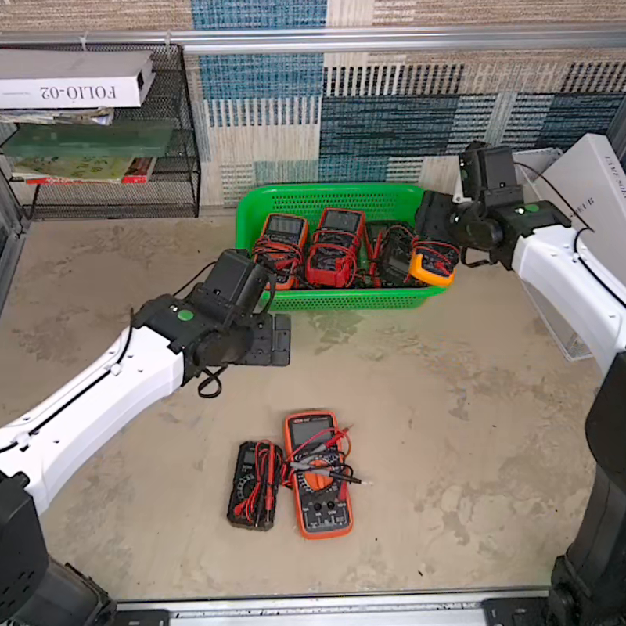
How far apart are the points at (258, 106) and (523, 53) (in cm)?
46.6
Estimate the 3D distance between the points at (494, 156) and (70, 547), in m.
0.766
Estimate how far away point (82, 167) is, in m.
1.022
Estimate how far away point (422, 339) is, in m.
1.036
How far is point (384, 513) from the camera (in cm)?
85.1
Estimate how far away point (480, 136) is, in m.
1.153
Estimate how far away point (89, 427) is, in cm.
47.8
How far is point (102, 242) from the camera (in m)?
1.183
